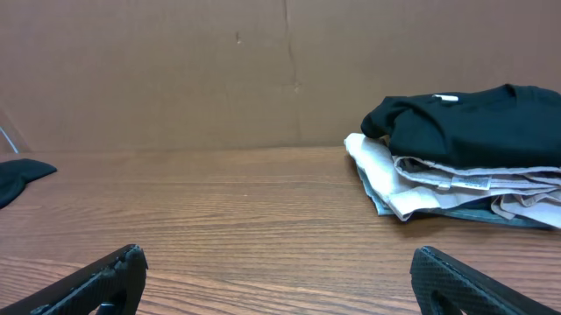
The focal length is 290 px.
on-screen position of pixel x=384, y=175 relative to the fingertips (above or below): Above.
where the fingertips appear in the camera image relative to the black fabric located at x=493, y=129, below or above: Below.
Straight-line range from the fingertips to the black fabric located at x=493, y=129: 32.8 centimeters.
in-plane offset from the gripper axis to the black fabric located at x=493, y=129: Right by 23.7 centimeters; down by 3.1 centimeters.
